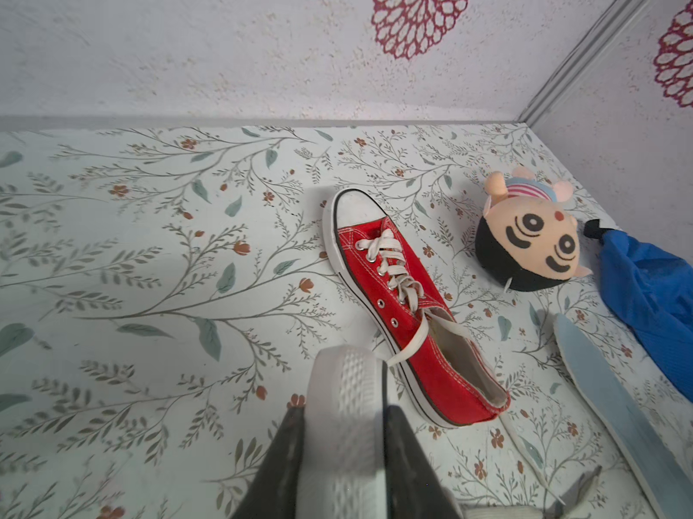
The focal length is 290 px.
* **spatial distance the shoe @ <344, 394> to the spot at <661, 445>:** 45.2cm
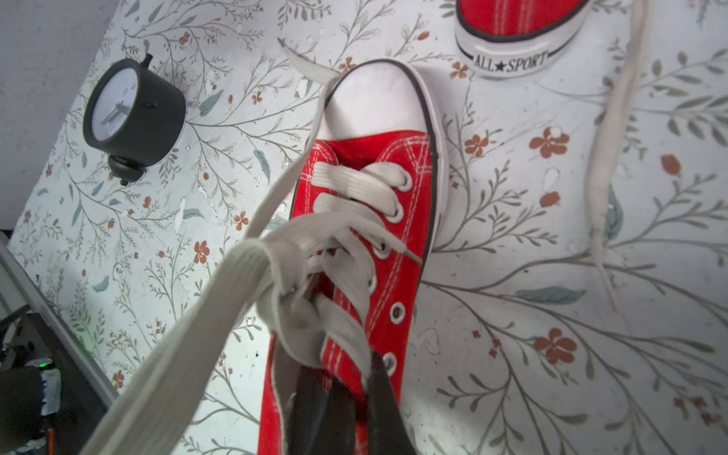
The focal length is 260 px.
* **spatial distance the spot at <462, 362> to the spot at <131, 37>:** 50.5cm
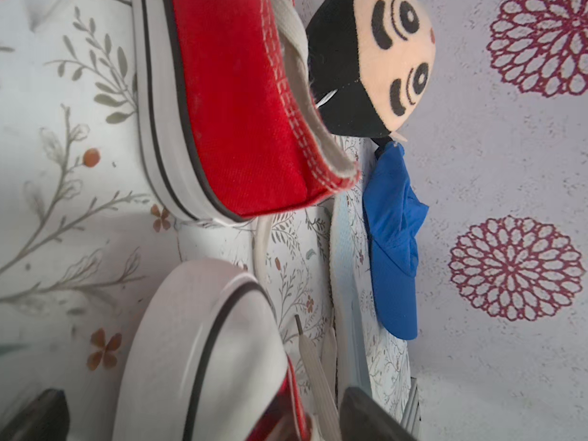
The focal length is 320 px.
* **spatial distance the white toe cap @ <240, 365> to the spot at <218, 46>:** 9.8cm
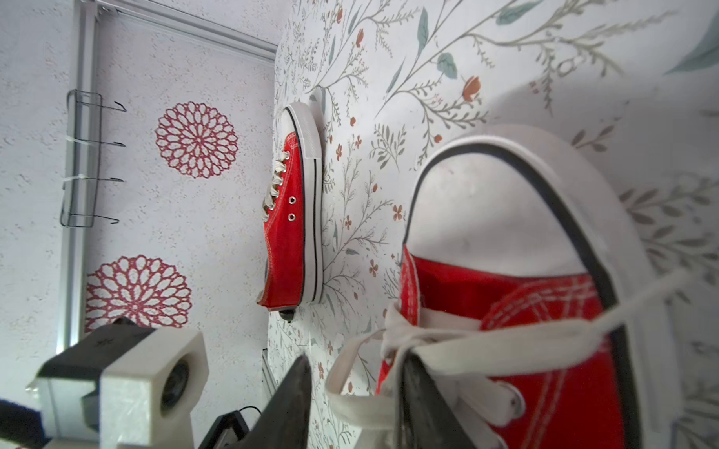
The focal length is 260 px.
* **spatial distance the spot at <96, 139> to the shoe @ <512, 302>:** 75.4cm
